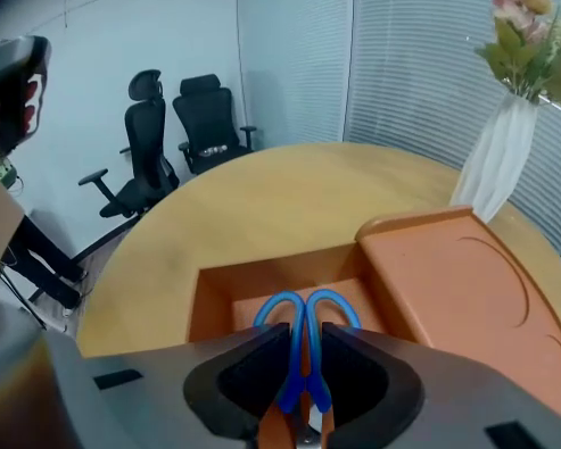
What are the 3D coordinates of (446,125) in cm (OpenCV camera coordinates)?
(55.5, -36.4, 39.3)

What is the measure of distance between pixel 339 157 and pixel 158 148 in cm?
117.6

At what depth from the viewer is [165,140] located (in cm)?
140.2

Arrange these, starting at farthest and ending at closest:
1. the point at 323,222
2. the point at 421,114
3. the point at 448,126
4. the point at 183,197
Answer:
the point at 421,114 > the point at 448,126 > the point at 183,197 > the point at 323,222

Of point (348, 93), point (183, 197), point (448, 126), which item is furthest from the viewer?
point (348, 93)

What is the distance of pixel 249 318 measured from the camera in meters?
0.143

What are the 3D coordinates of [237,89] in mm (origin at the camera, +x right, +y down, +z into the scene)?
(-420, -1229, 1367)

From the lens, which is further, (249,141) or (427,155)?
(249,141)

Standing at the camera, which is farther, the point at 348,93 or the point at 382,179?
the point at 348,93

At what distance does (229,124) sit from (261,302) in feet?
5.961

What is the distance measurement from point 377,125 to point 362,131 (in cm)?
8.3

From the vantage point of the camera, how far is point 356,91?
62.8 cm

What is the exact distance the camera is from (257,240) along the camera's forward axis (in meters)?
0.206

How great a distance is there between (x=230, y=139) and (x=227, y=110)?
0.274 metres

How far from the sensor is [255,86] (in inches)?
46.61

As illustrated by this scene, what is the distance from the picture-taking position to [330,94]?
731 millimetres

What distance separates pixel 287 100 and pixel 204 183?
0.979m

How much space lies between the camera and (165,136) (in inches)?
54.55

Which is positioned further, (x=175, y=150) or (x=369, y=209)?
(x=175, y=150)

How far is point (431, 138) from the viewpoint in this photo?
1.506 ft

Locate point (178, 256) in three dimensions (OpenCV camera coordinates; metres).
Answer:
(-0.124, 0.036, 0.194)

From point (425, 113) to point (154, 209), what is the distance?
0.850 m

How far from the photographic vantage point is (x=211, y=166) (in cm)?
130.2
